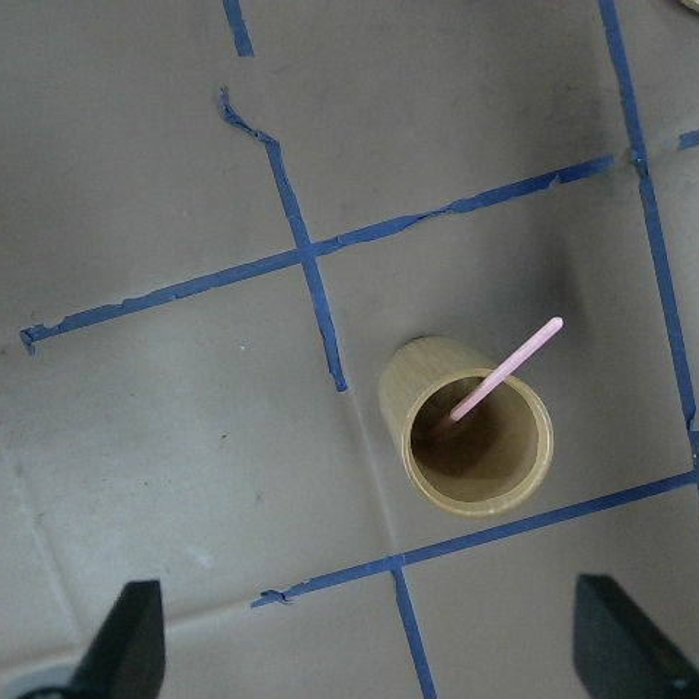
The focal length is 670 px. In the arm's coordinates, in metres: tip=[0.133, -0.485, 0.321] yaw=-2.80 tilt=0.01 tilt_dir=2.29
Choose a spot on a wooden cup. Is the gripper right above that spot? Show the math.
Wooden cup: pixel (471, 444)
Going straight down, the gripper lands at: (330, 382)
Offset right in the picture ≈ 0.093 m
Offset up in the picture ≈ -0.038 m
Picture right, in the arm's axes = (cos(yaw), sin(yaw)) = (cos(-2.80), sin(-2.80)) = (-0.942, -0.335)
Picture up, in the arm's axes = (-sin(yaw), cos(yaw)) = (0.335, -0.942)
Move = offset right × picture right + offset up × picture up = 0.093 × (-0.942, -0.335) + (-0.038) × (0.335, -0.942) = (-0.100, 0.005) m
Goal = tip + move = (0.133, -0.485) + (-0.100, 0.005) = (0.033, -0.480) m
Distance to move = √((-0.100)² + 0.005²) = 0.100 m
Lined up (within 0.02 m)? 0.100 ≥ 0.02, so no
